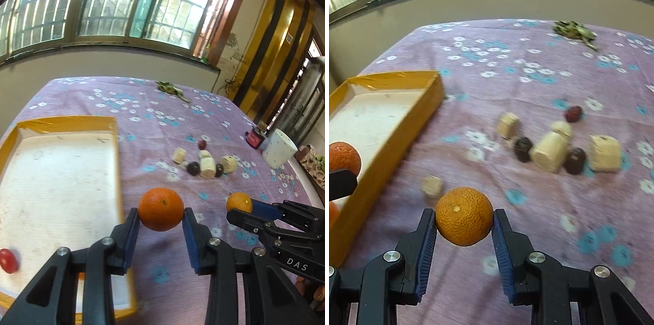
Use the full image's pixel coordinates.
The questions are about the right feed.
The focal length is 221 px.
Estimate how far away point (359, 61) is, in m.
1.620
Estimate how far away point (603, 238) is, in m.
0.156
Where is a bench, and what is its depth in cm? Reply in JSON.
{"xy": [587, 206], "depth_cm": 17.9}
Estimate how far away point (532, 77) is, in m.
0.328
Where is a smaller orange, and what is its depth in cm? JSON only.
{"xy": [464, 216], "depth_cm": 10.4}
